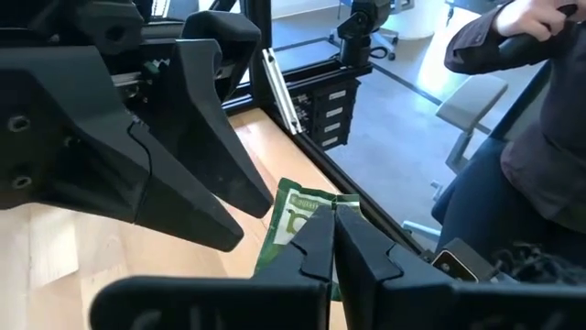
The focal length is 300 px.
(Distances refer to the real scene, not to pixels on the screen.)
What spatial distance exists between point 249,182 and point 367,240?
59mm

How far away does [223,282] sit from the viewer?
0.04 meters

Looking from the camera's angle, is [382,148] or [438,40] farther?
[438,40]

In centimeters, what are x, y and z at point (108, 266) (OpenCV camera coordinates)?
(-21.1, 11.1, 33.0)

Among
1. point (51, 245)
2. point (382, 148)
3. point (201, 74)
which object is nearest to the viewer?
point (201, 74)

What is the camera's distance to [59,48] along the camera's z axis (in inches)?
3.15

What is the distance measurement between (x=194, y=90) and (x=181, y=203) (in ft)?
0.16

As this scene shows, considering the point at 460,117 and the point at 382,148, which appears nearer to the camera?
the point at 460,117

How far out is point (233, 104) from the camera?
53.1 cm

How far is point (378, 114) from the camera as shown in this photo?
1.64 metres

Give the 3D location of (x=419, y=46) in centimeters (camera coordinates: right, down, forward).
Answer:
(93.4, -91.3, 220.9)

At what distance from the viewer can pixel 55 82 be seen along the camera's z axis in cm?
7.8

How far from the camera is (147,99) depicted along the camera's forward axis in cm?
13.0

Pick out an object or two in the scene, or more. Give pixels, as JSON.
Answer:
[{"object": "seated person", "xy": [530, 137]}]

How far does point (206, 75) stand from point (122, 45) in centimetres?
3.2

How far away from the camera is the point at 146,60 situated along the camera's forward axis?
0.414ft

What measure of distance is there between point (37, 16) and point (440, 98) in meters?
1.90

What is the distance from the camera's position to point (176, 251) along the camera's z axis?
1.137 ft
